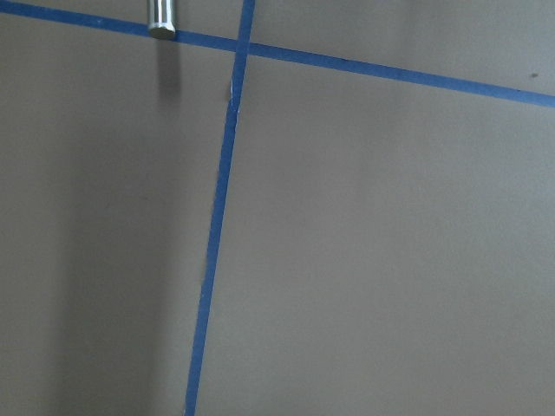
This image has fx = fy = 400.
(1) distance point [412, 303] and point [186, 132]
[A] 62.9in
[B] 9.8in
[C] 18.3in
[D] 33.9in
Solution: B
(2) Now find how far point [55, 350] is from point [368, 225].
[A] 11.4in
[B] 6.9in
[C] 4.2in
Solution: A
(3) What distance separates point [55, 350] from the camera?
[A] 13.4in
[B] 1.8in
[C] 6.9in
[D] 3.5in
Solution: A
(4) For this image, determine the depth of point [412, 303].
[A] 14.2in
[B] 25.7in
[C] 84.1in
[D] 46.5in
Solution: A
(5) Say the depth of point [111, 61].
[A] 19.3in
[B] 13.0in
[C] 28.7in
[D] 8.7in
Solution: B
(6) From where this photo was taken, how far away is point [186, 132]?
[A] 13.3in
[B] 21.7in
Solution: A
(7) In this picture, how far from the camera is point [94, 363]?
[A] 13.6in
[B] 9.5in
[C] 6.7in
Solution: A
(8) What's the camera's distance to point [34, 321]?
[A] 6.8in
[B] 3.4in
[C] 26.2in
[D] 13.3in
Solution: D
